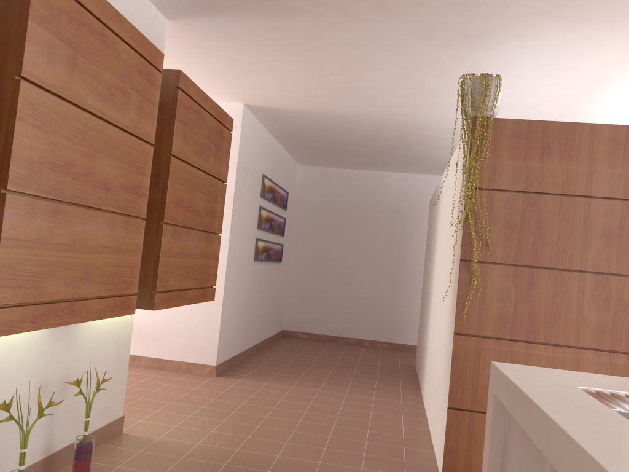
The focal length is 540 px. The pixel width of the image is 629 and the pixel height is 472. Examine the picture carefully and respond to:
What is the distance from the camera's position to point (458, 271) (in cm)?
302

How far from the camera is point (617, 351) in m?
2.86

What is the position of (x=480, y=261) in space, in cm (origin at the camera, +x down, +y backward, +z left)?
(14, -299, -91)

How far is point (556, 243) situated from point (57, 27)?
2.52 meters

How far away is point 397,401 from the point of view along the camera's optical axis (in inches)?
184

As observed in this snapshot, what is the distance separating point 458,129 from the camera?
5189 millimetres

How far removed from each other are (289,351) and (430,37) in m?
4.39

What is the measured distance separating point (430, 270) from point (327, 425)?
2.12m

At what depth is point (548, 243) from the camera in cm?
292

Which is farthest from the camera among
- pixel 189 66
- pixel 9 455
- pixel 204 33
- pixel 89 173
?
pixel 189 66

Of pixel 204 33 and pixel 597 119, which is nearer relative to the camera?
pixel 204 33

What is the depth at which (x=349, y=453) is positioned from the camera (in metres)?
3.25

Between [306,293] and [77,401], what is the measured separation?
5231mm

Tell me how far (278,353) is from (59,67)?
200 inches

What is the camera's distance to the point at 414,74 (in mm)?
3851

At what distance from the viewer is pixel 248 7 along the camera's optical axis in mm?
3057

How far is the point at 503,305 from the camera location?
2.93m

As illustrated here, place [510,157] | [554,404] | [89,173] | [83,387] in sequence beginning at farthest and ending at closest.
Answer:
[510,157] > [83,387] > [89,173] > [554,404]

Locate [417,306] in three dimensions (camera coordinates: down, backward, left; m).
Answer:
(0.98, -7.61, -1.44)

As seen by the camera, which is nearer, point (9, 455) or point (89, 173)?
point (89, 173)

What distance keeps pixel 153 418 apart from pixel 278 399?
3.64ft

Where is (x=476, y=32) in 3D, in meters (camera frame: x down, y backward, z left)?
(-1.15, -3.10, -0.92)

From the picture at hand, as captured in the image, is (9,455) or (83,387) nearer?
(9,455)
